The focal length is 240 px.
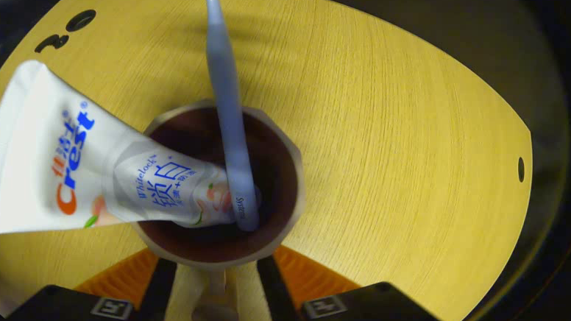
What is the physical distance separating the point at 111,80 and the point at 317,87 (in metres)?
0.199

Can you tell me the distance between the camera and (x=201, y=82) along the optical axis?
187 millimetres

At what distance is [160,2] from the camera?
19.7 centimetres

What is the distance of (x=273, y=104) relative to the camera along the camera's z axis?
0.195m

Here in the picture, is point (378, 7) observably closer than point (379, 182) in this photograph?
No

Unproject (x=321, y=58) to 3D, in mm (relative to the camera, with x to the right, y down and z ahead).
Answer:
(43, -113, 217)

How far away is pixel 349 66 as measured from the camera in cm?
22.1

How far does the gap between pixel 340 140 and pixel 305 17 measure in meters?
0.167

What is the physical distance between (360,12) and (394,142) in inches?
7.85

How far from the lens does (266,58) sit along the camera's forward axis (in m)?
0.204

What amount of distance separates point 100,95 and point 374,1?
0.347 m

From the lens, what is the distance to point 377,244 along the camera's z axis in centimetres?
19.2

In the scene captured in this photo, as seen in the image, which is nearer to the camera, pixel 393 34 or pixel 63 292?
pixel 63 292

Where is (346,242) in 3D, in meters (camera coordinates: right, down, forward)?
(0.056, 0.078, 0.186)

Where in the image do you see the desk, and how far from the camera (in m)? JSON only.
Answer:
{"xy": [405, 129], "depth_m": 0.221}

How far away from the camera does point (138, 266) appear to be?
92 millimetres

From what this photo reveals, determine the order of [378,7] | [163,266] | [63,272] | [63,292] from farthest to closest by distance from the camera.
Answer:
[378,7] → [63,272] → [163,266] → [63,292]

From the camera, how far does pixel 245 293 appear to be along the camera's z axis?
0.162 m
